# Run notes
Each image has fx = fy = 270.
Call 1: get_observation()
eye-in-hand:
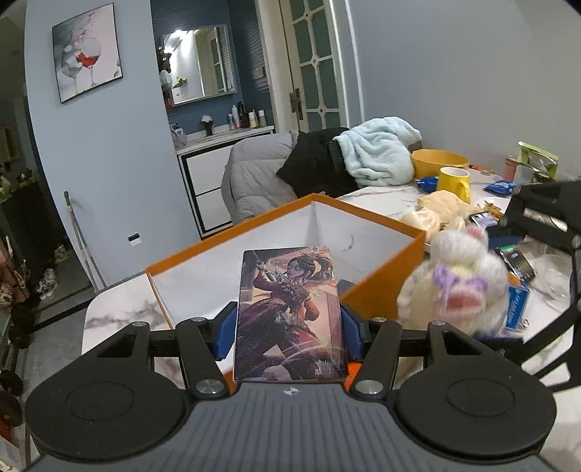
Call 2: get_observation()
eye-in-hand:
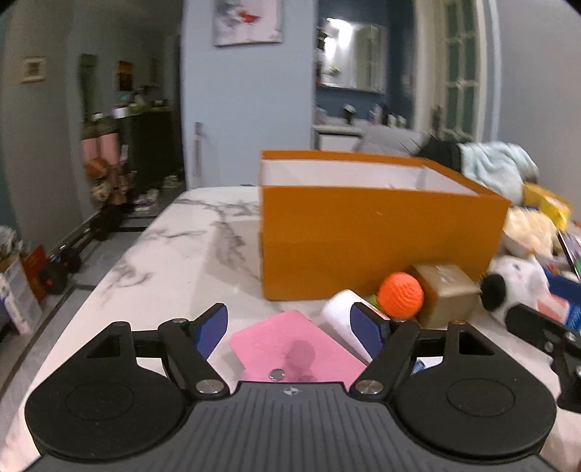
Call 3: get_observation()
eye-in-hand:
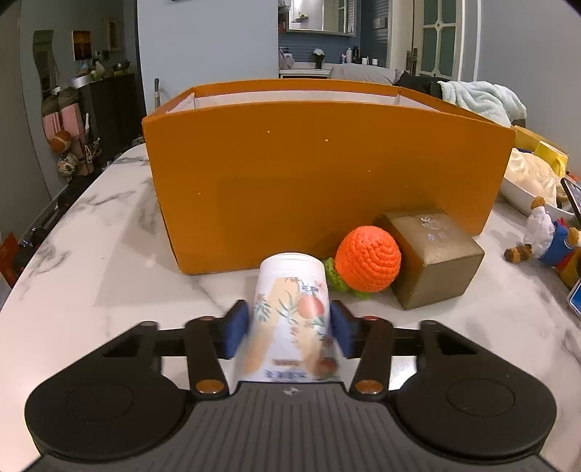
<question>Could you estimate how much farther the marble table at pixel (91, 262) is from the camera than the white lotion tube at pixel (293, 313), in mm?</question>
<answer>70</answer>
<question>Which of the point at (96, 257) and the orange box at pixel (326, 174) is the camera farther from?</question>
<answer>point at (96, 257)</answer>
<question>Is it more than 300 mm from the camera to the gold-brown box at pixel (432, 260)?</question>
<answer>No</answer>
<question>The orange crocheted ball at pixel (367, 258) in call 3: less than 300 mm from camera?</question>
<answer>Yes</answer>
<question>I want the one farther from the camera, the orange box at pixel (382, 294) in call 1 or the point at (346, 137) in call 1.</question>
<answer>point at (346, 137) in call 1</answer>
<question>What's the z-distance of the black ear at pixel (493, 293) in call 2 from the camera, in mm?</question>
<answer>205</answer>
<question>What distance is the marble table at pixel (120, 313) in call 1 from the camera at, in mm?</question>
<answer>413</answer>
